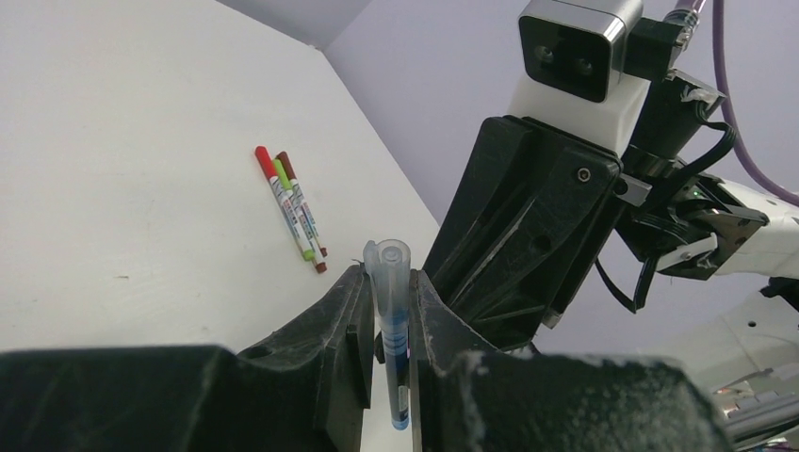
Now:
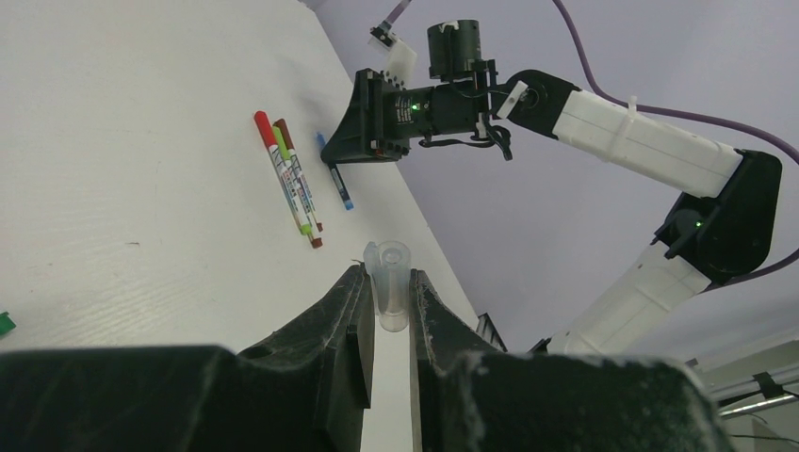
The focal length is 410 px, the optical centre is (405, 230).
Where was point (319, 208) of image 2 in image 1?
[323, 234]
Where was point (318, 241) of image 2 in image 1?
[322, 266]
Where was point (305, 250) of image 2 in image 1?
[308, 276]
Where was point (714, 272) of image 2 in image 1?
moved
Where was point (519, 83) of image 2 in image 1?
moved
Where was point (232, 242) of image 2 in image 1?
[227, 271]
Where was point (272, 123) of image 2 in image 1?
[273, 157]
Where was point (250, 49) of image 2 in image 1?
[251, 91]
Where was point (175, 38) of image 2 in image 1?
[174, 88]
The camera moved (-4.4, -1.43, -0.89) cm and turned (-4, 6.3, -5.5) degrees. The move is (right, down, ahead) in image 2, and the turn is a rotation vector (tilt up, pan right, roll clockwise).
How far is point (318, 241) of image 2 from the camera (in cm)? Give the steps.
Same point in image 1: (322, 266)
Lens distortion: small
Without the rotation = (322, 266) rotated by (4, -6.3, 5.5) degrees = (272, 227)
Shift in x = 272 - 318 = -46 px
Pixels from centre = 272 - 405 = -133 px
Depth = (focal length · move right - pixels from centre · move ahead) / shift = (410 · (-4.4) - (-133) · (-0.89)) / (-46) = (-1804 - 118.37) / (-46) = -1922.37 / (-46) = 41.8 cm
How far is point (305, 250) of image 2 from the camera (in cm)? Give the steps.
Same point in image 1: (308, 276)
Lens distortion: small
Without the rotation = (308, 276) rotated by (4, -6.3, 5.5) degrees = (257, 236)
Shift in x = 257 - 305 = -48 px
Pixels from centre = 257 - 405 = -148 px
Depth = (focal length · move right - pixels from centre · move ahead) / shift = (410 · (-4.4) - (-148) · (-0.89)) / (-48) = (-1804 - 131.72) / (-48) = -1935.72 / (-48) = 40.3 cm
